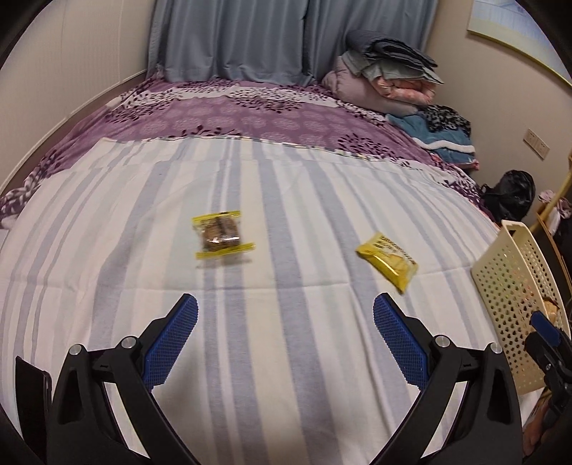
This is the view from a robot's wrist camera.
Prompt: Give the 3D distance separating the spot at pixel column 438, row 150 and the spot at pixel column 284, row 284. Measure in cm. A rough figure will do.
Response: 120 centimetres

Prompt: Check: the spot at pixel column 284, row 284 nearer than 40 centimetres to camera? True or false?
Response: true

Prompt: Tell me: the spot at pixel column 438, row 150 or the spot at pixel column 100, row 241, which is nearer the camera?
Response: the spot at pixel column 100, row 241

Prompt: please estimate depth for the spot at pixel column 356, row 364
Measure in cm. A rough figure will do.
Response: 17 centimetres

